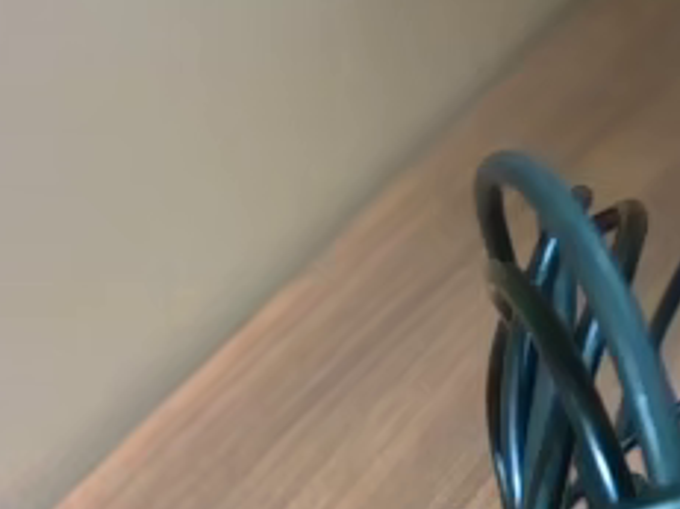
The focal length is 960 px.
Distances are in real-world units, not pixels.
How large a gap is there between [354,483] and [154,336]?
0.18 metres

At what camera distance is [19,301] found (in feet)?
1.94

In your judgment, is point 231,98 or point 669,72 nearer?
point 231,98

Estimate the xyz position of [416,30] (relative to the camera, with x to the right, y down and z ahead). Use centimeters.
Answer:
(6.0, -17.3, 73.6)

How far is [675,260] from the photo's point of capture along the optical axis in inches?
22.77

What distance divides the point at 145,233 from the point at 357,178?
6.87 inches

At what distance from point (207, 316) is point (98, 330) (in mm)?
78

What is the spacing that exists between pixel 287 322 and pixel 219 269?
0.06 meters

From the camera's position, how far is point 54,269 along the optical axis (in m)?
0.60

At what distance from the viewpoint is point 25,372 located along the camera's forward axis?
60.7 centimetres

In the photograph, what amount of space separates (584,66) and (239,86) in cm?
29.3

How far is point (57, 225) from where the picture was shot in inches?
23.31

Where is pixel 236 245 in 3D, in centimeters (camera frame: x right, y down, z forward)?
(-6.7, -0.6, 68.2)

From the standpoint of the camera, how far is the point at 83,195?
0.60 m

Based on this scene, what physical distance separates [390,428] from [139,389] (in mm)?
183

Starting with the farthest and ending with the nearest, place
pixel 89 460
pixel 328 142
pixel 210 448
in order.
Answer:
pixel 328 142 > pixel 89 460 > pixel 210 448

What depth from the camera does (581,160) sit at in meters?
0.68

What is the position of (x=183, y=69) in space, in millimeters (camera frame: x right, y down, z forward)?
(-93, -115, 617)

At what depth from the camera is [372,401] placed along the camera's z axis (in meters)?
0.59

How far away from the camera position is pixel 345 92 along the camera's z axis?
70.7 cm

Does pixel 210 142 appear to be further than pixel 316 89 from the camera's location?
No

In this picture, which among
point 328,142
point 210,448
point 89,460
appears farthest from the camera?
point 328,142

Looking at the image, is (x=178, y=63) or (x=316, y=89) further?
(x=316, y=89)
